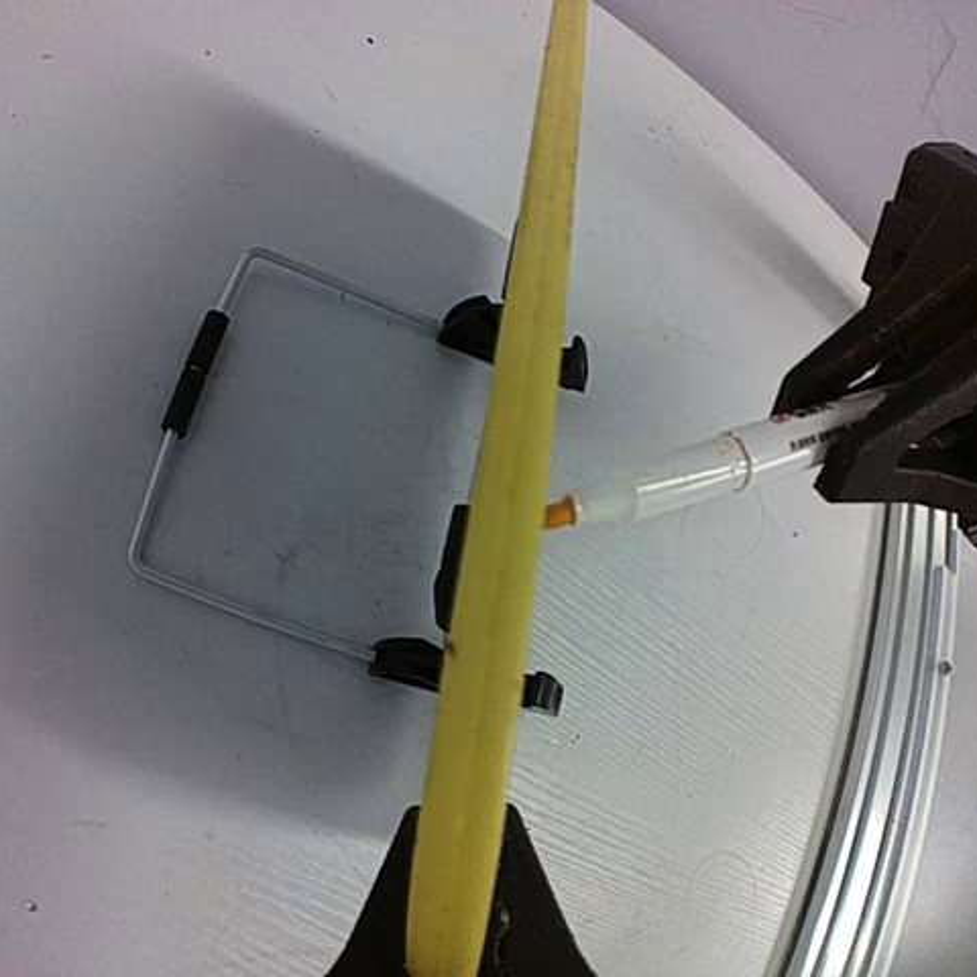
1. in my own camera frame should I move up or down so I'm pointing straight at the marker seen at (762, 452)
up
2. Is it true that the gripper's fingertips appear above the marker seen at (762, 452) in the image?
no
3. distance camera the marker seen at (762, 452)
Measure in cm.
10.4
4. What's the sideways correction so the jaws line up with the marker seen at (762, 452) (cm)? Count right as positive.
4.7
